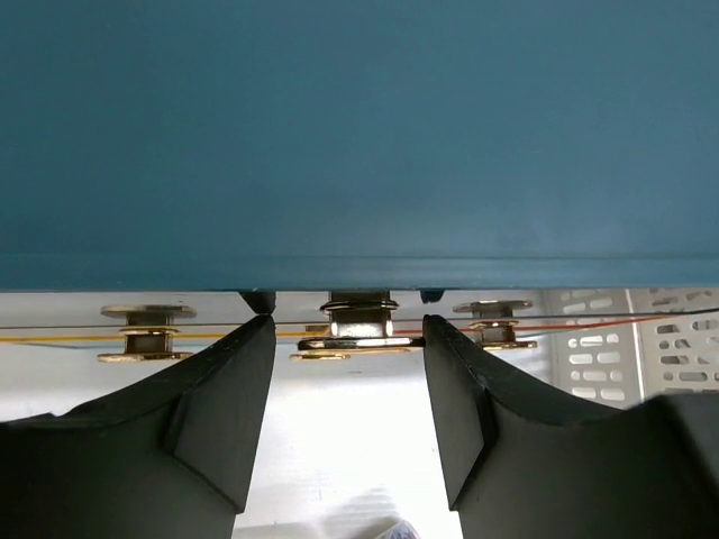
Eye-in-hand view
Prompt: How far into the scene is the surface at column 681, row 93, counting from the camera?
Response: The depth is 13.2 centimeters.

Prompt: Give an estimate of the distance between the surface at column 485, row 427 and the surface at column 178, row 409.
Response: I get 5.2 centimeters.

Prompt: Is the distance from the camera to the surface at column 178, row 409 smaller than the distance from the camera to the surface at column 257, row 483? (yes/no)
Response: Yes

Prompt: When you look at this picture and think about how far things are from the camera, which would you say is nearer, the surface at column 235, row 292 or the surface at column 485, row 427?
Response: The surface at column 485, row 427.

